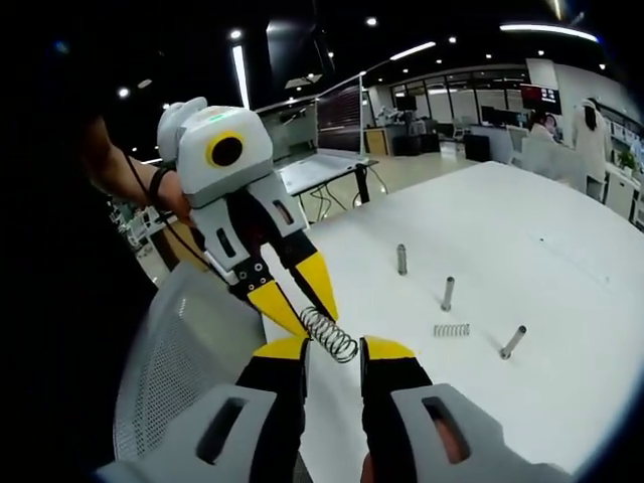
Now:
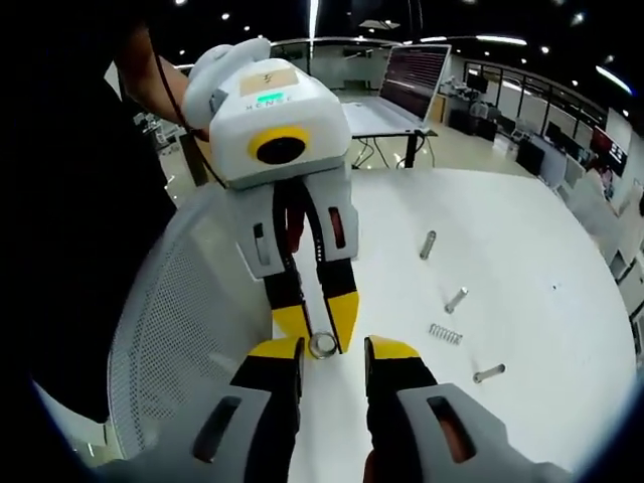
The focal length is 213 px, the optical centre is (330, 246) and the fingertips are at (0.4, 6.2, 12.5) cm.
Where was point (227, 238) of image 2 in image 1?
[211, 311]
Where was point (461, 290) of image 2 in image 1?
[448, 279]
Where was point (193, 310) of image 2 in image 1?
[192, 379]
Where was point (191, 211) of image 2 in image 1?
[172, 288]
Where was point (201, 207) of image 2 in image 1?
[181, 283]
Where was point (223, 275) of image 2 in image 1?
[215, 345]
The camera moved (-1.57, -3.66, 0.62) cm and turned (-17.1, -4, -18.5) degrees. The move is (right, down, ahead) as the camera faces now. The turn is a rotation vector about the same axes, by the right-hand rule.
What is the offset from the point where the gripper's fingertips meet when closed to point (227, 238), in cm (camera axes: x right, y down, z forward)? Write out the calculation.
In image 1: (211, 311)
Lens distortion: too large to triangulate
Estimated depth ≈ 29.6 cm
Right of the camera ≈ -15.4 cm
Down from the camera ≈ -1.1 cm
From the fingertips = (right, down, depth) - fingertips = (-15.4, -1.1, 29.6) - (0.4, 6.2, 12.5) = (-15.8, -7.3, 17.1) cm
If I closed now, would that point be between the fingertips? no
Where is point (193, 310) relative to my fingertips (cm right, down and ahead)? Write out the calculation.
In image 1: (192, 379)
Lens distortion: too large to triangulate
Estimated depth ≈ 21.7 cm
Right of the camera ≈ -17.0 cm
Down from the camera ≈ 8.0 cm
From the fingertips = (right, down, depth) - fingertips = (-17.0, 8.0, 21.7) - (0.4, 6.2, 12.5) = (-17.4, 1.8, 9.2) cm
If I closed now, would that point be between the fingertips? no
